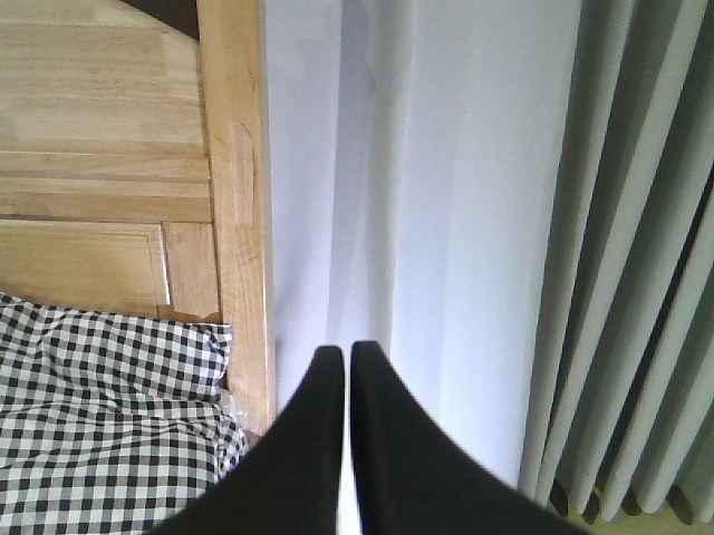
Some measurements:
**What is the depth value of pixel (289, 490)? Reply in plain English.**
Looking through the camera, pixel (289, 490) is about 6.7 cm away.

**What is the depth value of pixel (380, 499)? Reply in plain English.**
Looking through the camera, pixel (380, 499) is about 6.6 cm away.

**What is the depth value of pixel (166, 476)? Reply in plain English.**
Looking through the camera, pixel (166, 476) is about 58.2 cm away.

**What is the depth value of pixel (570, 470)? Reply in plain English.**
Looking through the camera, pixel (570, 470) is about 116.5 cm away.

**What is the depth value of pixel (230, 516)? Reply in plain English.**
Looking through the camera, pixel (230, 516) is about 6.1 cm away.

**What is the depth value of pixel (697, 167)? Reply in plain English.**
Looking through the camera, pixel (697, 167) is about 83.3 cm away.

